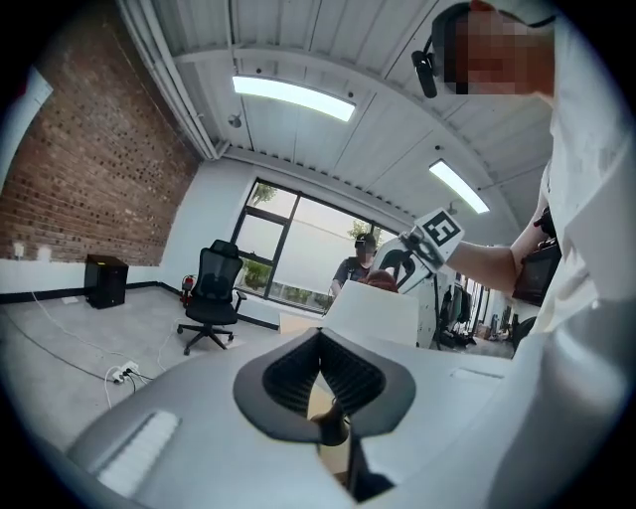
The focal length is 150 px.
Operator: Work out how far the shade at (374, 312) is from the camera's viewpoint. Report lengths in feet.
Robot: 0.7 feet.
Operator: What distance is there between the shade at (374, 312) and the surface at (363, 176), in feet?
Robot: The distance is about 8.7 feet.
Operator: How far is the surface at (440, 238) from where the picture was taken, in feet?
Robot: 0.7 feet.
Operator: Can you tell how far the surface at (210, 160) is from the camera, in feet?
Robot: 7.5 feet, roughly.
Operator: camera to the surface at (213, 210) distance pls
Report lengths in feet.
Robot: I'd estimate 7.6 feet.
Operator: At what distance from the camera does the surface at (266, 212) appear, in feet?
Robot: Estimated at 9.0 feet.
Operator: How far do you reckon the surface at (266, 212) is from the surface at (213, 210), in feet?
Robot: Approximately 3.2 feet.
